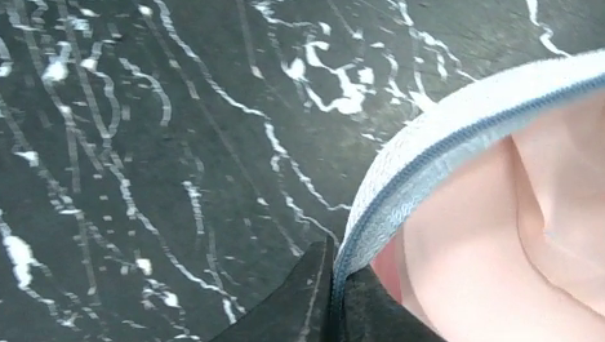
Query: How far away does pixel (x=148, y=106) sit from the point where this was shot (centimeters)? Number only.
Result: 28.6
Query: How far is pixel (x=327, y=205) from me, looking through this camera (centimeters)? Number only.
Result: 27.0
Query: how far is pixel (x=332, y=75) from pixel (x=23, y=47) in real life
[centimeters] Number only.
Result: 16.0
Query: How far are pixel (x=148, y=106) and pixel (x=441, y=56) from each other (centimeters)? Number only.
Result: 14.6
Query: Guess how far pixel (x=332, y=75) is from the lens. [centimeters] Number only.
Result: 26.9
